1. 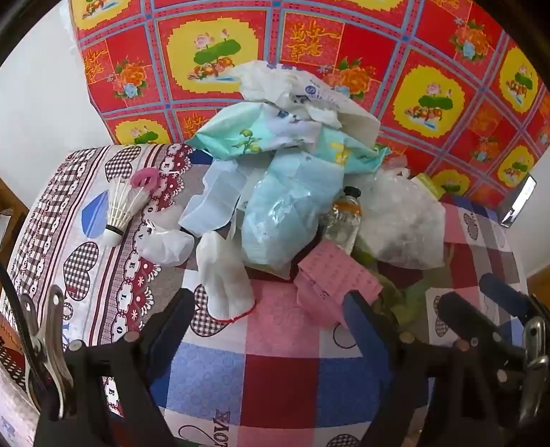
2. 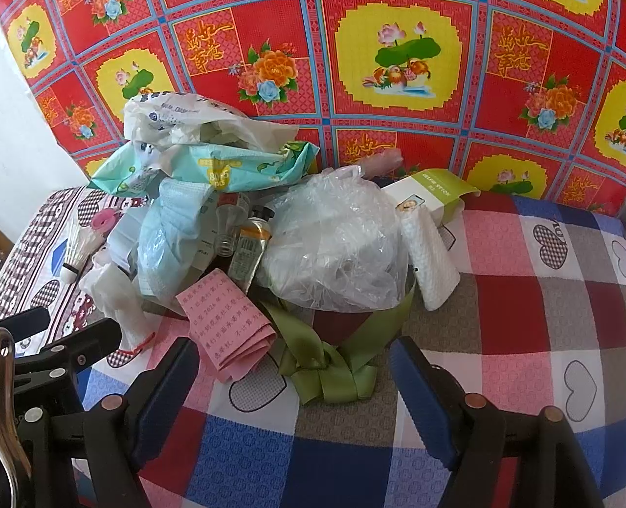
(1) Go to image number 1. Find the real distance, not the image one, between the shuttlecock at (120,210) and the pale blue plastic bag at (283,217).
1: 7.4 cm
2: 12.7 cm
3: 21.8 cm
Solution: 3
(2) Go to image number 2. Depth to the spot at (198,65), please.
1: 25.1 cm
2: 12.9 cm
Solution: 1
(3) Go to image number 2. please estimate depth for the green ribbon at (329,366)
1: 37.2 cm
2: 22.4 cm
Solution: 2
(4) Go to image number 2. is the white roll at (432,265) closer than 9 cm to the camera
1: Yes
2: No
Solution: 2
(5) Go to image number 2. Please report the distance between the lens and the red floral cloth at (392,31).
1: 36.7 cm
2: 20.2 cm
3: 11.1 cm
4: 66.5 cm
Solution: 2
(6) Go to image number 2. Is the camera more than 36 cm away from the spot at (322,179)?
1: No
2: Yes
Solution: 1
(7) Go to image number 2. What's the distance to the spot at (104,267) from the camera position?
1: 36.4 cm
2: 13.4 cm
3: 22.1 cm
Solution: 3
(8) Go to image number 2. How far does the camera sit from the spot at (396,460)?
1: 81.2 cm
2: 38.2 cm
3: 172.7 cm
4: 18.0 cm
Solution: 4
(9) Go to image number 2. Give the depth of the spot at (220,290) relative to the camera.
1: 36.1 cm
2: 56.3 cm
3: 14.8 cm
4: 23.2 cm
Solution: 4
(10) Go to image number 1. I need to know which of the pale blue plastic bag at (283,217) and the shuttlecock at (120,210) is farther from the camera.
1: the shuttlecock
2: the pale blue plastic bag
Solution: 1
